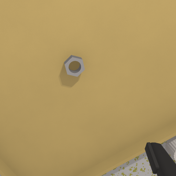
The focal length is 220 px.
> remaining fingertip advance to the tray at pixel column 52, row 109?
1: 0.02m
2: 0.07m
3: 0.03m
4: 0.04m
2
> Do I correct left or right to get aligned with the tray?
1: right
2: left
2
